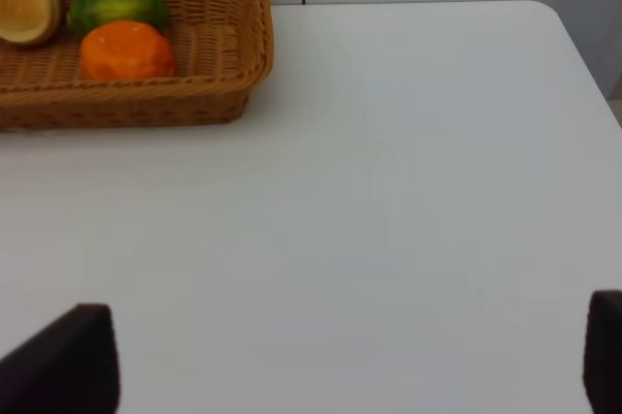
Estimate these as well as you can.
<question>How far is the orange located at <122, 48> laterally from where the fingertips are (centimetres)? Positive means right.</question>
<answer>-16.9</answer>
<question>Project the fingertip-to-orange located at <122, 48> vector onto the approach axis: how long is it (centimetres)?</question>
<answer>40.4</answer>
